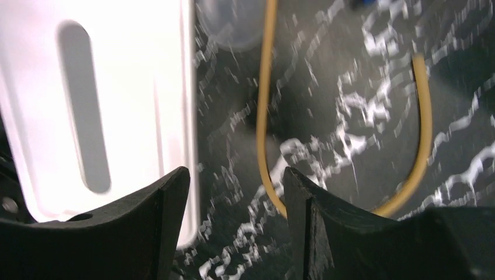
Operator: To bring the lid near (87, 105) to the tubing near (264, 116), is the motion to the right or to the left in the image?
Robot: right
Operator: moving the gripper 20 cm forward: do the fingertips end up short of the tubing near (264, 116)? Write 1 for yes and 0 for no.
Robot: 0
